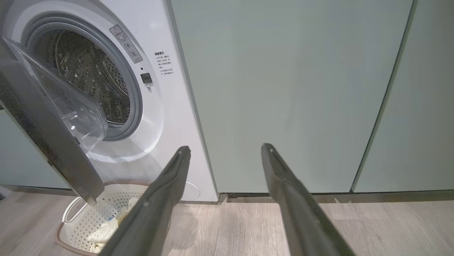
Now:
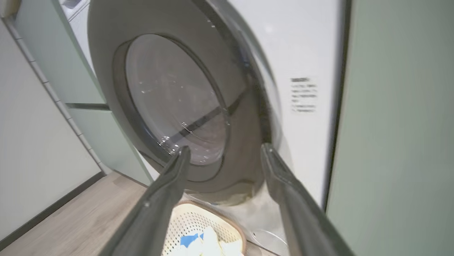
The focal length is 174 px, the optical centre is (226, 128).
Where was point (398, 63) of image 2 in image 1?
[200, 38]
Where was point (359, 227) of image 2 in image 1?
[225, 147]
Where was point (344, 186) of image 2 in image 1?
[206, 119]
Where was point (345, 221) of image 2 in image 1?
[217, 146]
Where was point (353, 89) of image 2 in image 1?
[186, 55]
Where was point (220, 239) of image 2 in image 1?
hidden
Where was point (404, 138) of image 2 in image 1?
[219, 79]
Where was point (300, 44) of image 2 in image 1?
[152, 31]
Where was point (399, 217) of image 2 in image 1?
[240, 132]
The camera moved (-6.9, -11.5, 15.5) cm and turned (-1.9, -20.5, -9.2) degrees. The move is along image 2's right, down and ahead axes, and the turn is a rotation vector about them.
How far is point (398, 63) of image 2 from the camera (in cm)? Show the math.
In image 1: (200, 38)
Lens distortion: too large to triangulate
Depth ≈ 15.7 cm
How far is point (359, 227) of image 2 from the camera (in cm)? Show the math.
In image 1: (225, 147)
Lens distortion: too large to triangulate
Depth ≈ 27.9 cm
